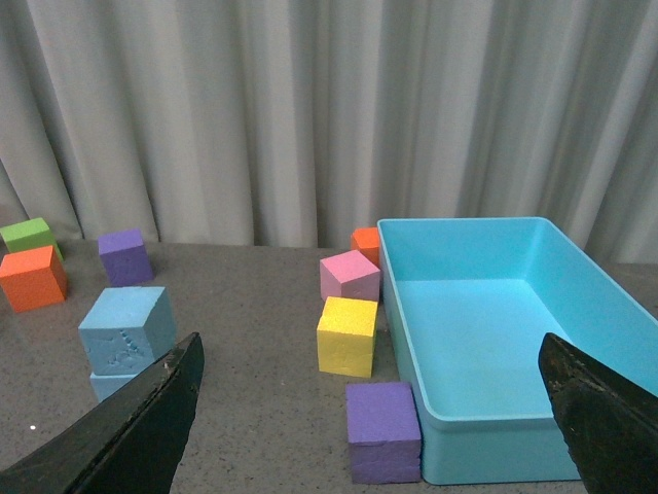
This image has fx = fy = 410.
| the purple cube @ <382, 428> distance from viewpoint | 13.0 inches |
| the spot at pixel <63, 465> distance from viewpoint | 2.4 inches |
| the spot at pixel <506, 307> distance from viewpoint | 21.9 inches |
